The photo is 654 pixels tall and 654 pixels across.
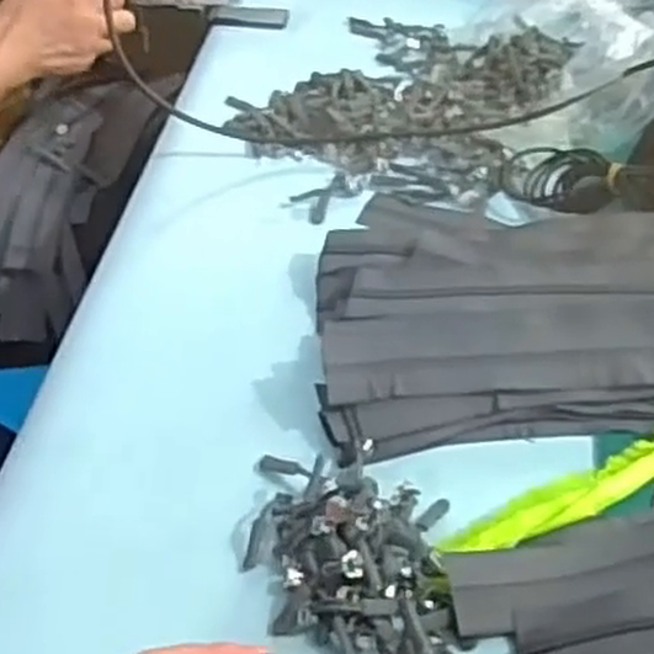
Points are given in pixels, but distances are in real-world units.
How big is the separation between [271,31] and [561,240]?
0.415m

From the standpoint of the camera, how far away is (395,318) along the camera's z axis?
56.7 cm

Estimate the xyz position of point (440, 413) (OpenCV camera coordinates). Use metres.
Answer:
(0.065, 0.048, 0.539)

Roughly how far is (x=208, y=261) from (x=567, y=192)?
257 mm

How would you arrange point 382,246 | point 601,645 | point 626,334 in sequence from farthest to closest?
point 382,246 > point 626,334 > point 601,645

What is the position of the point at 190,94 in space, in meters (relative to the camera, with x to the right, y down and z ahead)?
(-0.113, -0.195, 0.788)

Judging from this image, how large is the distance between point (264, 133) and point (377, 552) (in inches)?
15.07

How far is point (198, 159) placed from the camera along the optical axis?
28.71 inches

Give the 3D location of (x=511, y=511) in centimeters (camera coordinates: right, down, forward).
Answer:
(9.6, 9.5, 49.4)

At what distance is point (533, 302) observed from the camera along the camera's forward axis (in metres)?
0.556

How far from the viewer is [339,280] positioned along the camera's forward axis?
609mm

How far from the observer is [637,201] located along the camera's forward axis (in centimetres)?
61.9

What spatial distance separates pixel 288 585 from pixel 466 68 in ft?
1.575

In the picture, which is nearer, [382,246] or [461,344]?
[461,344]

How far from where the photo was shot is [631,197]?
0.621 metres

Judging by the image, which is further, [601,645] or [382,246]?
[382,246]

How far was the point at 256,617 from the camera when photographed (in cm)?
47.5

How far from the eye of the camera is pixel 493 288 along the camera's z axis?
0.569 m

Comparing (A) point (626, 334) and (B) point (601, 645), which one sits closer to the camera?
(B) point (601, 645)

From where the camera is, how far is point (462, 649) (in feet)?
1.496

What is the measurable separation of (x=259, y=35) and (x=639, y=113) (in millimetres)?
360

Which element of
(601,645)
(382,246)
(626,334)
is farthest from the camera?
(382,246)

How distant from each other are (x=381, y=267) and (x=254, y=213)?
0.125m
